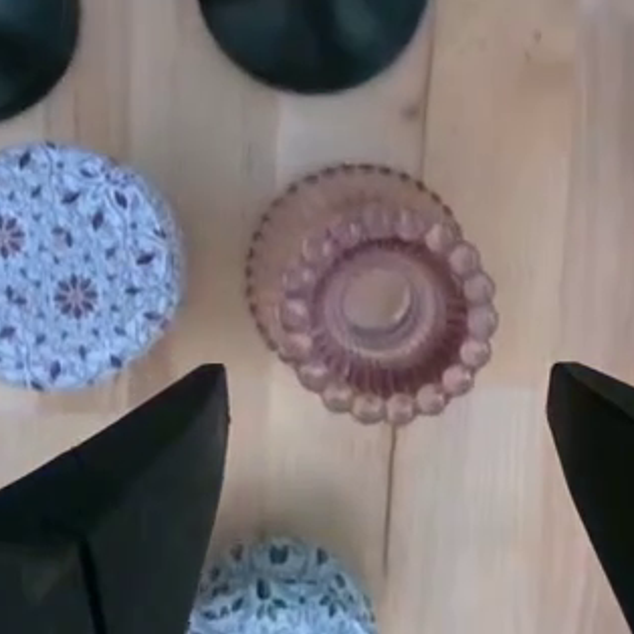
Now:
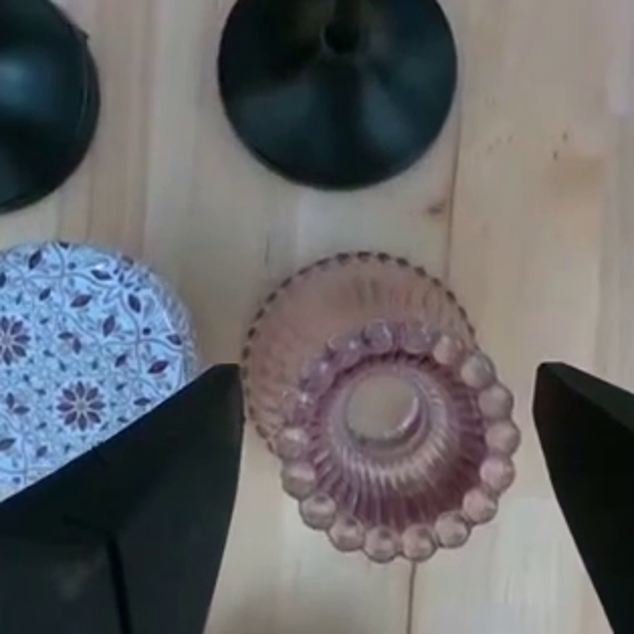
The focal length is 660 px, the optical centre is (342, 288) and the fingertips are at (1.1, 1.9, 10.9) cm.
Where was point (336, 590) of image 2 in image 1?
[323, 442]
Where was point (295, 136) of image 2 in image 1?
[271, 40]
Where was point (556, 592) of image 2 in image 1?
[523, 468]
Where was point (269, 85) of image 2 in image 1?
out of view
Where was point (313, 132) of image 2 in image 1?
[289, 36]
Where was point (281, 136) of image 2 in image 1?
[258, 41]
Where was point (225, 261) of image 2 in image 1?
[208, 165]
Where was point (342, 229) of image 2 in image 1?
[320, 132]
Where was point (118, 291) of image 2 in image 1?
[105, 188]
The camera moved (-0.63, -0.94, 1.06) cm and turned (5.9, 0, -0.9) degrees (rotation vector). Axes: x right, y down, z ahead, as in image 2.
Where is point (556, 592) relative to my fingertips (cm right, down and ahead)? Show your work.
Match in image 1: (523, 468)
Lens distortion: small
Without the rotation = (523, 468) rotated by (-5.9, 0, 0.9) degrees = (526, 546)
Disparity in y = 546 - 592 = -46 px
Pixels from centre = 546 - 288 = 258 px
Depth = (focal length × move down - pixels from centre × move ahead) / disparity = (660 × (-0.94) - 258 × 1.06) / (-46) = (-620.4 - 273.48) / (-46) = -893.88 / (-46) = 19.4 cm
Right of the camera = (x - centre x) × depth / focal length = (556 - 342) × 19.4 / 660 = 6.3 cm
Down from the camera = (y - centre y) × depth / focal length = (592 - 288) × 19.4 / 660 = 8.9 cm
From the fingertips = (right, down, depth) - fingertips = (6.3, 8.9, 19.4) - (1.1, 1.9, 10.9) = (5.2, 7.0, 8.5) cm
Between the fingers? no
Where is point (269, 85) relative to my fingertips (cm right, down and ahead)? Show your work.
Match in image 1: out of view, so can't triangulate
Depth ≈ 18.3 cm
Right of the camera = (x - centre x) × depth / focal length = (269 - 342) × 18.3 / 660 = -2.0 cm
Down from the camera = (y - centre y) × depth / focal length = (85 - 288) × 18.3 / 660 = -5.6 cm
From the fingertips = (right, down, depth) - fingertips = (-2.0, -5.6, 18.3) - (1.1, 1.9, 10.9) = (-3.1, -7.5, 7.4) cm
Between the fingers? no
